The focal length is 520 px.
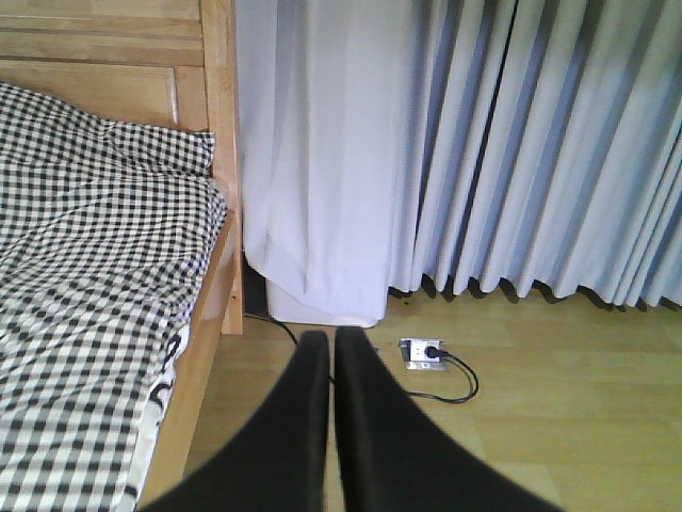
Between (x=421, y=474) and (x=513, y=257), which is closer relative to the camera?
(x=421, y=474)

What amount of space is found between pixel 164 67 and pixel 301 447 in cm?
119.3

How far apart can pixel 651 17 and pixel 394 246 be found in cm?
87.7

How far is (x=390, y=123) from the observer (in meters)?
1.303

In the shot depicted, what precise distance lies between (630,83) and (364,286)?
0.875m

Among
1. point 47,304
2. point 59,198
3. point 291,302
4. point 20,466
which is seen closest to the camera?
point 20,466

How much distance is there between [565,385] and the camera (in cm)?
142.8

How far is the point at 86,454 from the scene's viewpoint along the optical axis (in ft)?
1.726

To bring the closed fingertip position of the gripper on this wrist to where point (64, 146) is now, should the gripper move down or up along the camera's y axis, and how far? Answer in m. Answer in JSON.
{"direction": "up", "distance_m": 0.207}

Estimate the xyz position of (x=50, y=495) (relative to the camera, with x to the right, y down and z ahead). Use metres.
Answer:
(-0.256, 0.238, 0.487)

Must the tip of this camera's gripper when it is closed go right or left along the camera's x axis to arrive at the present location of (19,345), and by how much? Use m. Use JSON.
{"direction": "left", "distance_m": 0.367}

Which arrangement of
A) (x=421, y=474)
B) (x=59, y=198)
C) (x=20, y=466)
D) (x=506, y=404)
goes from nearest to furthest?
(x=421, y=474) → (x=20, y=466) → (x=59, y=198) → (x=506, y=404)

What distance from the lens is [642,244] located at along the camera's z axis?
1.591m

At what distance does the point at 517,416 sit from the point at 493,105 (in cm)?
79.9

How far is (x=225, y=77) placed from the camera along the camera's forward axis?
1.149 m

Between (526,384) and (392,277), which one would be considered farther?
(392,277)

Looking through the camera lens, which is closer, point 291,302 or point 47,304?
point 47,304

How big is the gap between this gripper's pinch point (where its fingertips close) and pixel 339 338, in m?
0.010

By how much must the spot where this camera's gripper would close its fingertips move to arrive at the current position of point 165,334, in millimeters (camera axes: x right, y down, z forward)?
(-222, 104, 595)

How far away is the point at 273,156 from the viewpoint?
1.346m

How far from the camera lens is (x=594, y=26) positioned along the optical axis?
1332mm

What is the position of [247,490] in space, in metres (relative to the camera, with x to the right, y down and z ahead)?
(-0.010, 0.030, 0.062)

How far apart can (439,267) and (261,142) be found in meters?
0.693

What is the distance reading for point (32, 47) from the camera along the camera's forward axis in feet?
3.642

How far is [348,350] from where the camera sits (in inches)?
4.16

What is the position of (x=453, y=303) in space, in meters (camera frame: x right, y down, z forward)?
(0.396, 0.221, 1.711)

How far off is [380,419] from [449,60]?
1.386 metres
